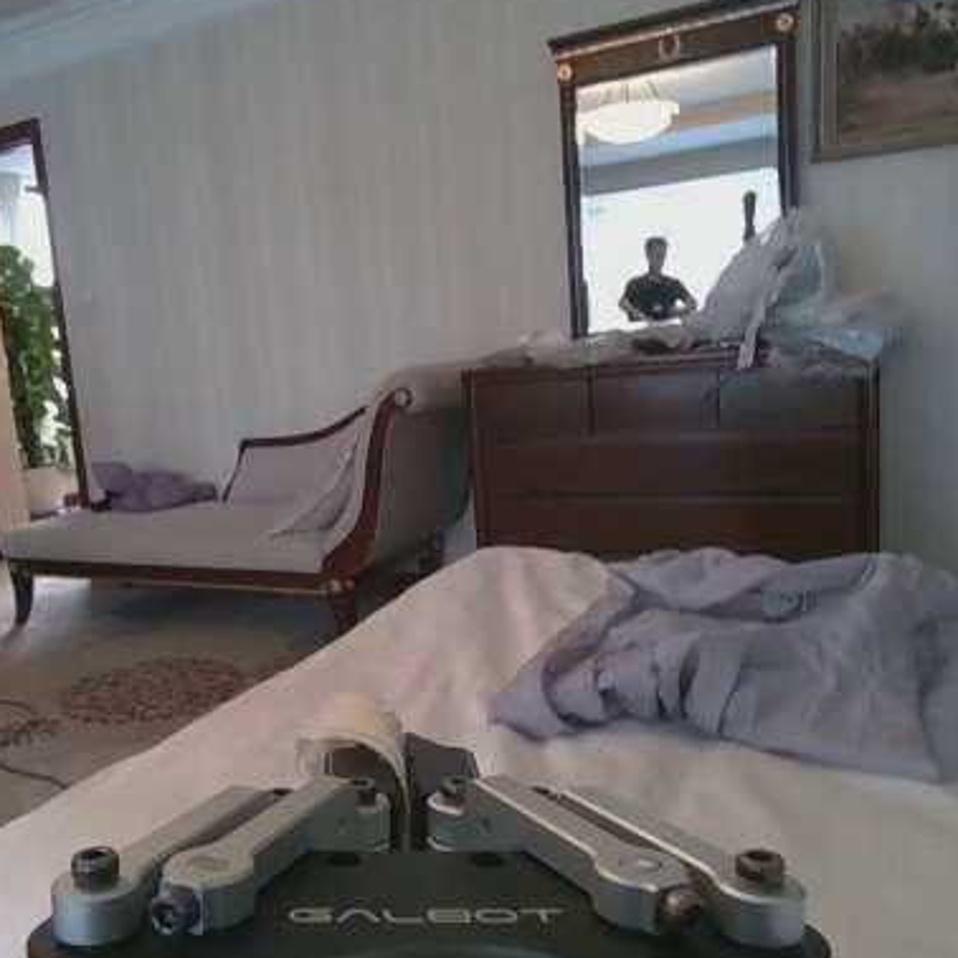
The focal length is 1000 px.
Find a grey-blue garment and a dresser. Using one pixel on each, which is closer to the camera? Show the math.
Grey-blue garment: pixel (865, 662), depth ≈ 87.8 cm
Dresser: pixel (617, 459), depth ≈ 292.1 cm
Comparison: 87.8 < 292.1
Answer: grey-blue garment
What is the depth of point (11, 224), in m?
4.841
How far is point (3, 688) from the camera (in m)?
3.176
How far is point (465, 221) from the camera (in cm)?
350.5
